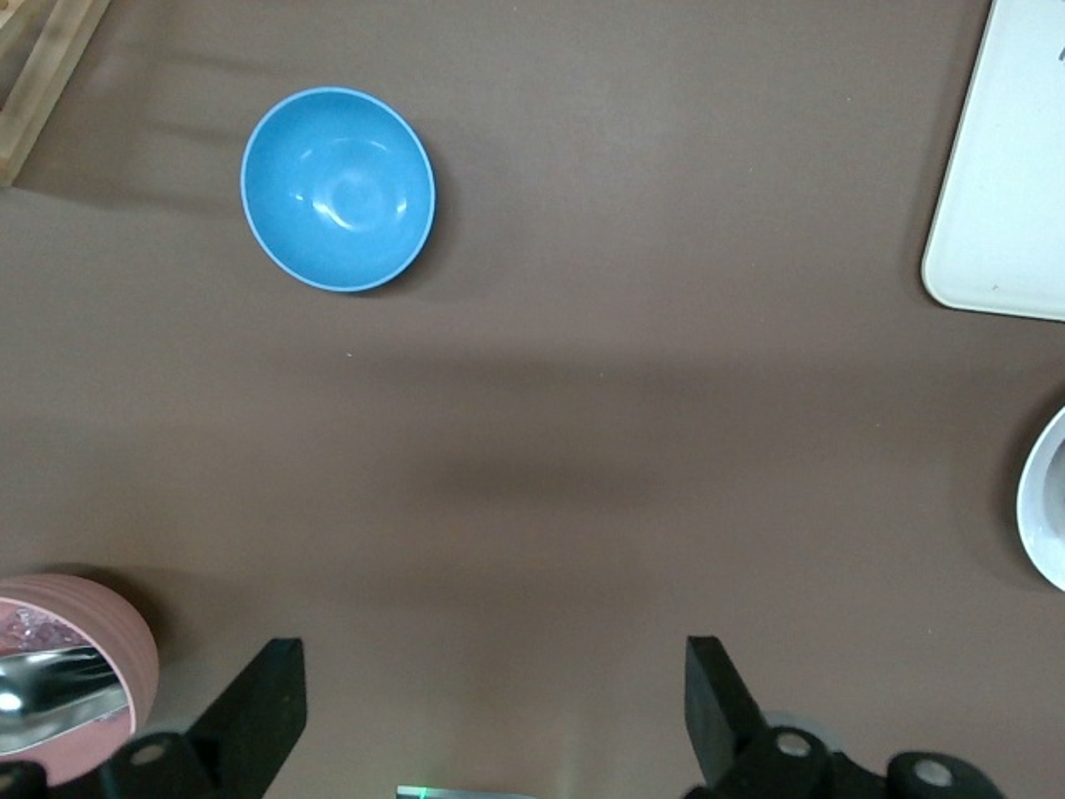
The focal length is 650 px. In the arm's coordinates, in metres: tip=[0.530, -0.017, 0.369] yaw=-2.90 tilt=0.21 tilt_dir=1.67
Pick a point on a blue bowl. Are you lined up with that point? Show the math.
Blue bowl: at (338, 190)
Where the gripper would land: (537, 347)
Gap right in the image ≈ -0.145 m
Gap up in the image ≈ 0.123 m
Image right, in the arm's axes = (cos(yaw), sin(yaw)) = (cos(-2.90), sin(-2.90)) = (-0.971, -0.239)
Image up, in the arm's axes = (-sin(yaw), cos(yaw)) = (0.239, -0.971)
Move = gap right × image right + gap up × image up = -0.145 × (-0.971, -0.239) + 0.123 × (0.239, -0.971) = (0.170, -0.085) m
Target = tip + move = (0.530, -0.017) + (0.170, -0.085) = (0.700, -0.102) m
Length of the move = √(0.170² + (-0.085)²) = 0.190 m
Lined up (within 0.02 m)? 0.190 ≥ 0.02, so no
